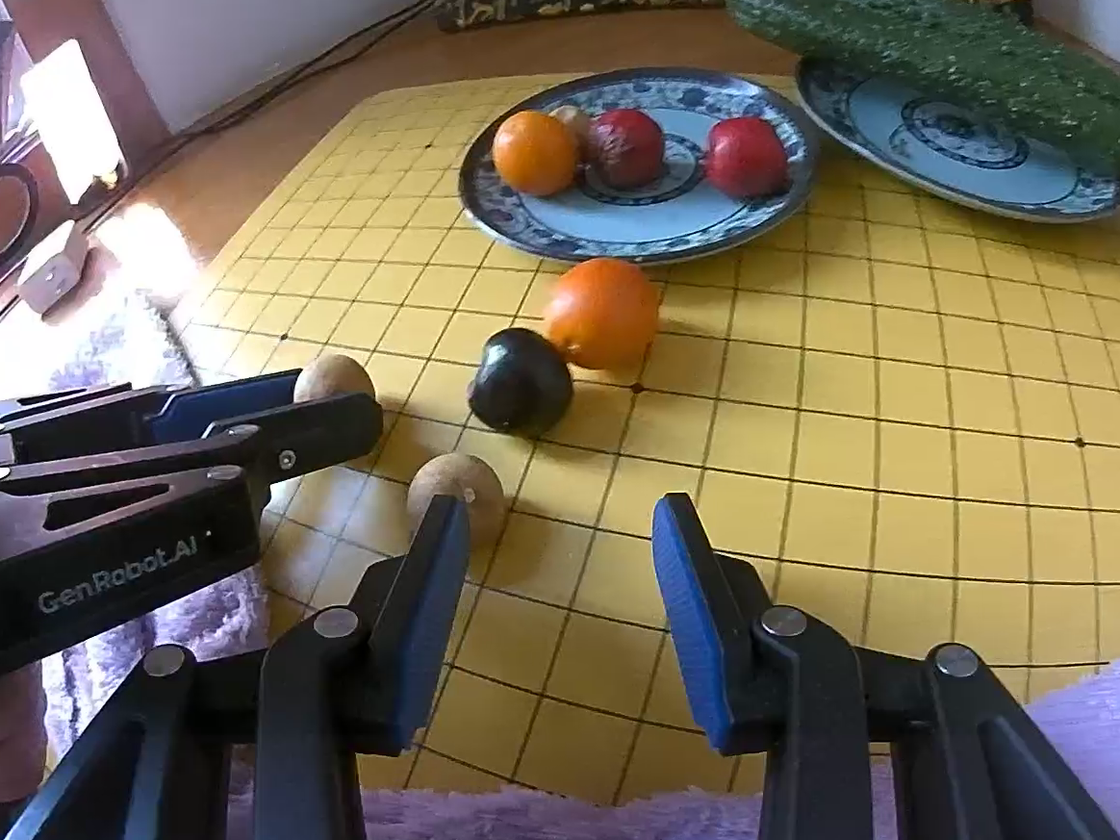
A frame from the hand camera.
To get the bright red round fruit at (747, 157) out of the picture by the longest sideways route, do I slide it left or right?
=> left
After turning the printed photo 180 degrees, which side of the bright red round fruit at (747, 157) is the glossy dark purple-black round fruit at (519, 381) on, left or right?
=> right
